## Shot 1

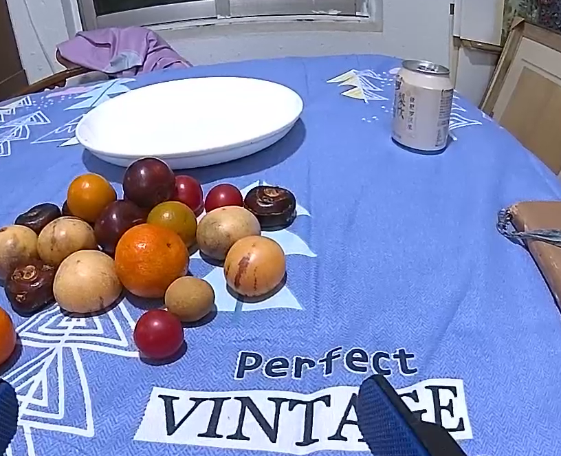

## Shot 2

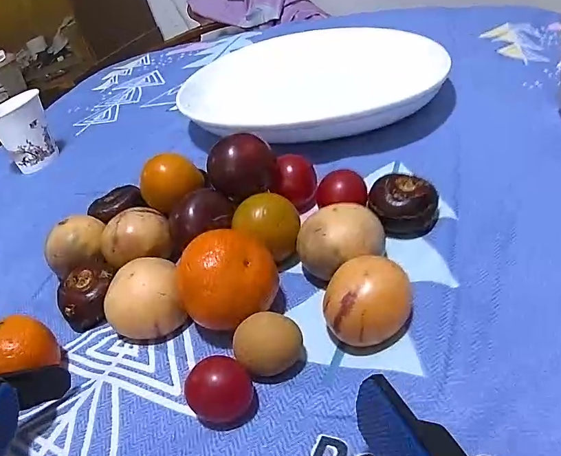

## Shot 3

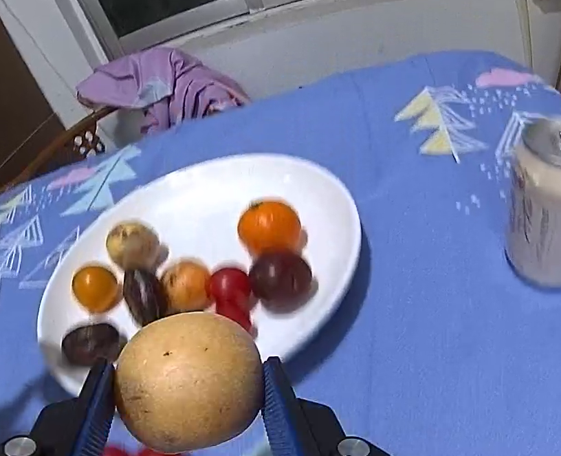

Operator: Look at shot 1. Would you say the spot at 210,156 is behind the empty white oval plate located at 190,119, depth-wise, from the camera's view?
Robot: no
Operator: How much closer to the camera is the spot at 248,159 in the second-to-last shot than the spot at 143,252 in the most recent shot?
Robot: 96 mm
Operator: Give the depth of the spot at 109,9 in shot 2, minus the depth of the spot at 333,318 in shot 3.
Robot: 968 mm
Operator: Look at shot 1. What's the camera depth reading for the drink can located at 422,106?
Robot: 416 mm
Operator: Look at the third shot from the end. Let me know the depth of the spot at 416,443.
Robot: 82 mm
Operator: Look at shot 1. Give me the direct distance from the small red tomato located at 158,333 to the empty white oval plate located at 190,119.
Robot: 352 mm
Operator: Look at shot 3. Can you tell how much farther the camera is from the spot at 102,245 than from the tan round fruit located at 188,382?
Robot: 269 mm
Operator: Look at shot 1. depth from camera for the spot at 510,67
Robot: 1354 mm
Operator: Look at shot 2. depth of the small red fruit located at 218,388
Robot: 154 mm
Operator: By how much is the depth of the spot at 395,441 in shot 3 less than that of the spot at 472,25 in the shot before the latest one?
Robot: 307 mm
